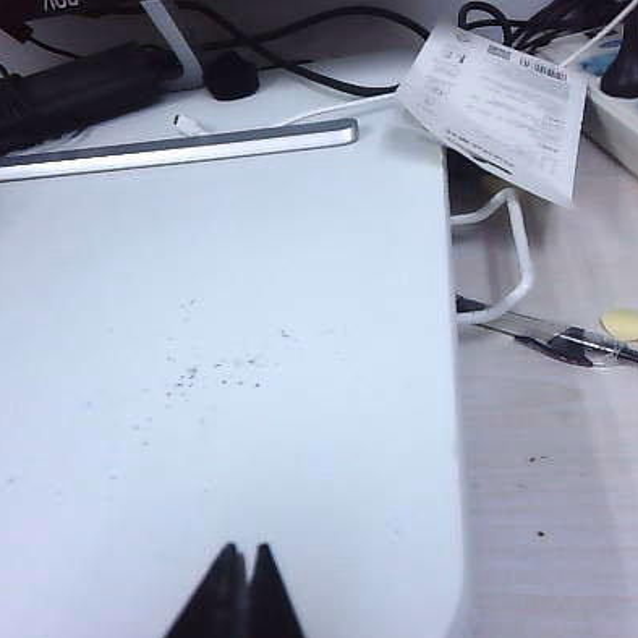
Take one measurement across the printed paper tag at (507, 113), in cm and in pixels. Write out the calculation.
True size ≈ 10.3 cm
Endpoints: (407, 74), (578, 142)
Size in the image = √((578 - 407)² + (142 - 74)²) = 184 px
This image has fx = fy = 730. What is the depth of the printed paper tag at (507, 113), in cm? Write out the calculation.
Depth = focal length × true size / size in the image = 730 × 10.3 / 184 = 40.9 cm
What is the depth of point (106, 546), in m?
0.214
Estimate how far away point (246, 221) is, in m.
0.365
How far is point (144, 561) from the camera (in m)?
0.208
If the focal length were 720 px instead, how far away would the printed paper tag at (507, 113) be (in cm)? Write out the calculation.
Depth = focal length × true size / size in the image = 720 × 10.3 / 184 = 40.3 cm
